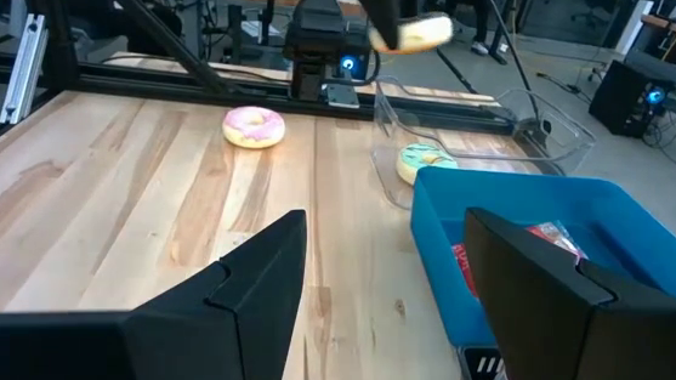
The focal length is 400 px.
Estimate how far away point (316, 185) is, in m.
0.482
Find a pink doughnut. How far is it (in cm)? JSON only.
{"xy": [253, 125], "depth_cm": 53.3}
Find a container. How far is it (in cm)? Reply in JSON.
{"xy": [511, 135], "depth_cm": 70.0}
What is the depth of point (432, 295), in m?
0.366
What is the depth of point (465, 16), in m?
4.401
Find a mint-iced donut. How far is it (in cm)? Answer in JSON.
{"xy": [420, 154], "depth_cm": 52.0}
